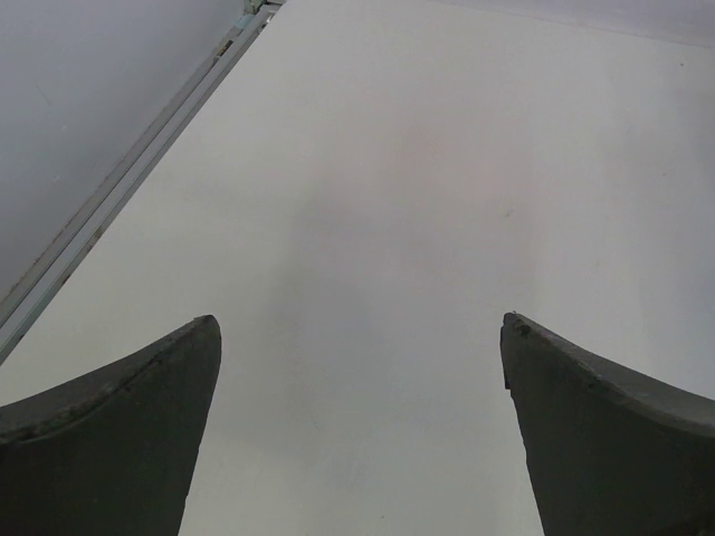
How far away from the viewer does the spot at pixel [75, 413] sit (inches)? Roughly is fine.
about 3 inches
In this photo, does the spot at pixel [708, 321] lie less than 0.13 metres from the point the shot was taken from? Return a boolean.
false
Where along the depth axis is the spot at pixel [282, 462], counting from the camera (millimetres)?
about 222 millimetres
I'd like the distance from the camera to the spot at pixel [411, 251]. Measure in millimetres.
about 291 millimetres
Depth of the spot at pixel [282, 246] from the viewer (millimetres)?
about 293 millimetres
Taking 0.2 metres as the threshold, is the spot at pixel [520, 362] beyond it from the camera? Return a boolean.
false
